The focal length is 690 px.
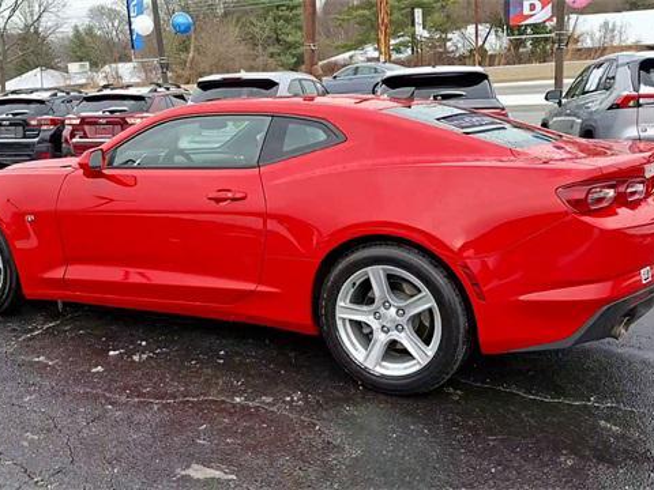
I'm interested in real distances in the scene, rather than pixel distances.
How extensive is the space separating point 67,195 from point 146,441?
1.83 m

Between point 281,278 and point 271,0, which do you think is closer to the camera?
point 281,278

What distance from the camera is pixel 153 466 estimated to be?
277 cm

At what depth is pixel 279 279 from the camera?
11.5 feet

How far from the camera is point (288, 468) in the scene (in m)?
2.74

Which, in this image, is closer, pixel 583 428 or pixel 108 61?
pixel 583 428

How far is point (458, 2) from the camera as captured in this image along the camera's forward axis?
142ft

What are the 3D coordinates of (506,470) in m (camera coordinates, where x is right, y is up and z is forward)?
(0.70, -0.88, 2.70)

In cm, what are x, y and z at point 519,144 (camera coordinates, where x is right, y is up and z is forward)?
(95, 50, 344)

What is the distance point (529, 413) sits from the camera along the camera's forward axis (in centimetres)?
314

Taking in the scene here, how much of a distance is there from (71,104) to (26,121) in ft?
6.39

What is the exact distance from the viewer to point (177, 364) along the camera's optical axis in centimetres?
378

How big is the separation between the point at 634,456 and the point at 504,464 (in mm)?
522

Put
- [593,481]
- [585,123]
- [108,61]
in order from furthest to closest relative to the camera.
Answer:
[108,61]
[585,123]
[593,481]

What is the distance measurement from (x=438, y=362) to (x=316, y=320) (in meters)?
0.68

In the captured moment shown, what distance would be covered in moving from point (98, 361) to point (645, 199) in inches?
116

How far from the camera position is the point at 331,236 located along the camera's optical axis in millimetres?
3312

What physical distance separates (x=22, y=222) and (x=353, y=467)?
2.77 metres

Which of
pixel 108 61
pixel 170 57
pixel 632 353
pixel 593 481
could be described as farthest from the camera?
pixel 108 61

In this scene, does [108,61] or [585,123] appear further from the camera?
[108,61]

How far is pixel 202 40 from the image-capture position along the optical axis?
42546mm

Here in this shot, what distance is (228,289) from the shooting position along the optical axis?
145 inches

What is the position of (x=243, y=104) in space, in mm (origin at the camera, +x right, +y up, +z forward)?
(-475, 798, 3890)
